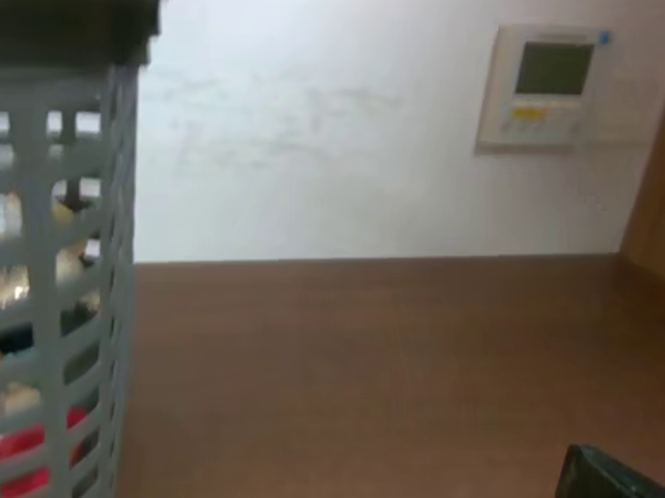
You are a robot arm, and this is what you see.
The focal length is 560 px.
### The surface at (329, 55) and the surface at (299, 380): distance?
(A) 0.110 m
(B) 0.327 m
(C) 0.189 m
B

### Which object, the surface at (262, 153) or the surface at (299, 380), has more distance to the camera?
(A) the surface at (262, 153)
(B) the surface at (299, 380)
A

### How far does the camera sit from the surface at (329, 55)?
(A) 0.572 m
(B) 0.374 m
A

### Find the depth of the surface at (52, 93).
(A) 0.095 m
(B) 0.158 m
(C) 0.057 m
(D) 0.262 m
B

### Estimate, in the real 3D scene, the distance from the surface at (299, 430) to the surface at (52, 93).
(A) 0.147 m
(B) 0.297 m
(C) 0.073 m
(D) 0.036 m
B

